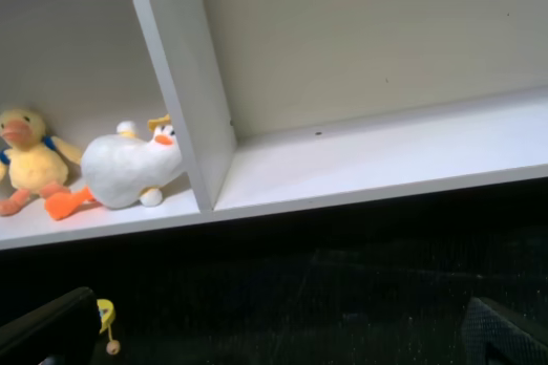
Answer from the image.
Prompt: The yellow duck seen at (28, 157) — depth? Roughly is fine. Say it as you would aloud.
Response: four hundred twenty-seven millimetres

Prompt: which way to nudge the arm for the yellow duck seen at (28, 157), left or right
Response: left

